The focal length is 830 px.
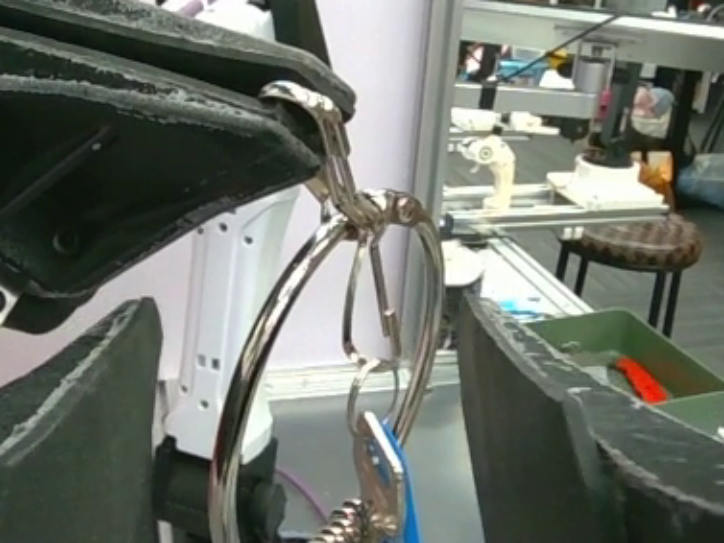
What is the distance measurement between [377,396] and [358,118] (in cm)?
30.4

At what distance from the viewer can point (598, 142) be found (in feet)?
4.961

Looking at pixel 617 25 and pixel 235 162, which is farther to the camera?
pixel 617 25

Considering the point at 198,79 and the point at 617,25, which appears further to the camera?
the point at 617,25

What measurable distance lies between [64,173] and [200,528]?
1.519 feet

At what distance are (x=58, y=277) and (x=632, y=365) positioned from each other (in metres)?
0.887

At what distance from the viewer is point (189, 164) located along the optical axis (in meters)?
0.144

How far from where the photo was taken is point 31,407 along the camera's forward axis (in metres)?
0.092

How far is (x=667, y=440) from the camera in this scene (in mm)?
87

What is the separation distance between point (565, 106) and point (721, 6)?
390.3cm

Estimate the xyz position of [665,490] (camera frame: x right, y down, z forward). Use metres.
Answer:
(0.024, 0.018, 0.070)

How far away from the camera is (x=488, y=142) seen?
4.759ft

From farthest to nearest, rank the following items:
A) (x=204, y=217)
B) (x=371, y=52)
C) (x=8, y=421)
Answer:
(x=371, y=52) > (x=204, y=217) > (x=8, y=421)

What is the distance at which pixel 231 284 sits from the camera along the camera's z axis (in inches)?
20.96

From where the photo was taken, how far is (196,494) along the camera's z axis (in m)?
0.560

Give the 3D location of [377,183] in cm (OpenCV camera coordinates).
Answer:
(1.5, -9.5, 88.1)

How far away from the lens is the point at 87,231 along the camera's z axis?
17.2 cm
